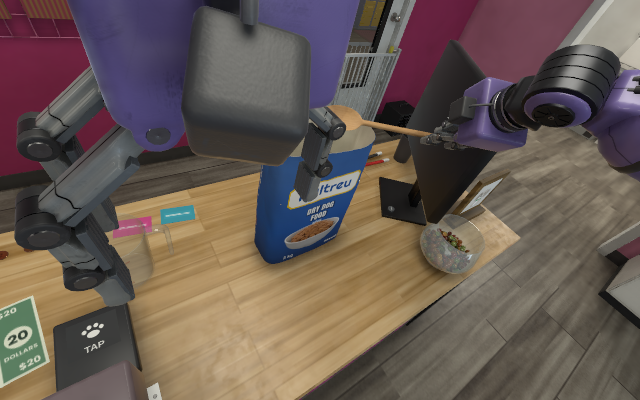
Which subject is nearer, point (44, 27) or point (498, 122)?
point (498, 122)

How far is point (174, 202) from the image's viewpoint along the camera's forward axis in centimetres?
81.5

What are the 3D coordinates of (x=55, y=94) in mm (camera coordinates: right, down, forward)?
(-1362, -543, 1438)

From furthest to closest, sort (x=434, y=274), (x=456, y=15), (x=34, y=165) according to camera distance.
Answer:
(x=456, y=15), (x=34, y=165), (x=434, y=274)

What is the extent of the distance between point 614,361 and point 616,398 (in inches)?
9.60

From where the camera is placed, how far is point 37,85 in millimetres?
1377

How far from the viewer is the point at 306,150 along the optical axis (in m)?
0.21

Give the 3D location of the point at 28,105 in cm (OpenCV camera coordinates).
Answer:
(-147.4, -47.8, 141.2)

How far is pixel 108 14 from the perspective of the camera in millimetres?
68

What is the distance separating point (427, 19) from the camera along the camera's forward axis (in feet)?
7.98

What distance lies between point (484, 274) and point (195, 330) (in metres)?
1.96

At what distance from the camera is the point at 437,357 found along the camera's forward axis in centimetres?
148.9

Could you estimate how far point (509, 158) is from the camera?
3166 millimetres

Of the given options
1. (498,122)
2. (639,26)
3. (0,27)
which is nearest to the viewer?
(498,122)

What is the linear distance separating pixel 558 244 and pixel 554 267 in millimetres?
311

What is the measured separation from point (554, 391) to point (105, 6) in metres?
2.22

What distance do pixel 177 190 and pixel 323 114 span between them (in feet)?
6.40

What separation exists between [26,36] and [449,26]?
9.952 ft

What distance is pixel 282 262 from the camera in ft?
2.48

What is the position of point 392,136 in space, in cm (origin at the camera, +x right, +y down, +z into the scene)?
(76.4, -66.9, 294.4)

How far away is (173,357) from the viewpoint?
56.2 cm

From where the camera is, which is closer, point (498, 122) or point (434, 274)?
point (498, 122)
